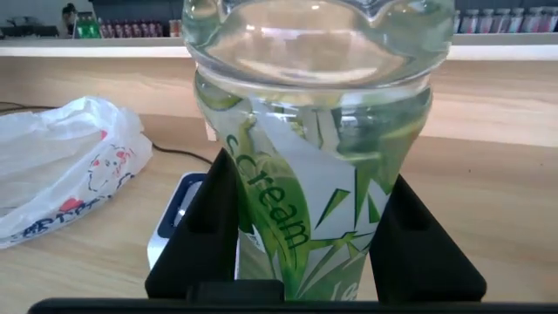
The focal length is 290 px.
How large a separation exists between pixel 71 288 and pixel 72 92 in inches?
25.44

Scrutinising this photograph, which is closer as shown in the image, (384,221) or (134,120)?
(384,221)

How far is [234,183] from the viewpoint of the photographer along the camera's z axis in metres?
0.10

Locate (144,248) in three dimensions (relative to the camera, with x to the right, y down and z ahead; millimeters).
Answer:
(-154, 103, 331)

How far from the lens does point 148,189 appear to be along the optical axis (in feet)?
1.41

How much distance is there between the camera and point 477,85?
48.6 cm

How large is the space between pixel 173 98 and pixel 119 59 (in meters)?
0.15

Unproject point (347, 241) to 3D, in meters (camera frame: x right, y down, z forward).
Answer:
(0.021, 0.025, 0.087)

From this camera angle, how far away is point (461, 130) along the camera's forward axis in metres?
0.53

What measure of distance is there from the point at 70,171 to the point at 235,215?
353 mm

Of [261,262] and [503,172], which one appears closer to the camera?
[261,262]

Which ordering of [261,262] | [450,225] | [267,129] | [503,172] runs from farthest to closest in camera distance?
[503,172]
[450,225]
[261,262]
[267,129]

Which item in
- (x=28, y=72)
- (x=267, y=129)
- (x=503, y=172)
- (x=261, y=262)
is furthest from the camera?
(x=28, y=72)

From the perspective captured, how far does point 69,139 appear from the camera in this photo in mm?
522

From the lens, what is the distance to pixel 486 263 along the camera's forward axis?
30.1 centimetres

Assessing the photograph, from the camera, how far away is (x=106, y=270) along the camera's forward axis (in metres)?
0.30

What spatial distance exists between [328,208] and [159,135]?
587 mm

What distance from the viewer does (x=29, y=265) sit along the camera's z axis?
314 mm

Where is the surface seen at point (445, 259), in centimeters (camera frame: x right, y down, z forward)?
(4.1, 2.5, 7.0)

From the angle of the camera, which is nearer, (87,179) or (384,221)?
(384,221)

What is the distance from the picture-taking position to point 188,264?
0.07m

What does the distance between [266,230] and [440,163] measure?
47.2 centimetres

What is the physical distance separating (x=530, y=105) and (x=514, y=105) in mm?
22
